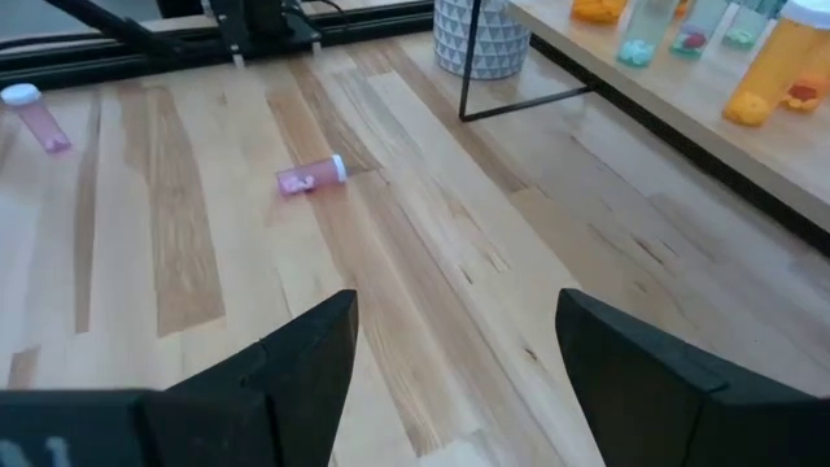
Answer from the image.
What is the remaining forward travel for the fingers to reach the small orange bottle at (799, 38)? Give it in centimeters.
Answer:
Looks like 12.9 cm.
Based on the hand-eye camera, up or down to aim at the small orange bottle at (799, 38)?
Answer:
Up.
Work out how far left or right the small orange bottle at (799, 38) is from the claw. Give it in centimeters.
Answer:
17.3 cm right or so.
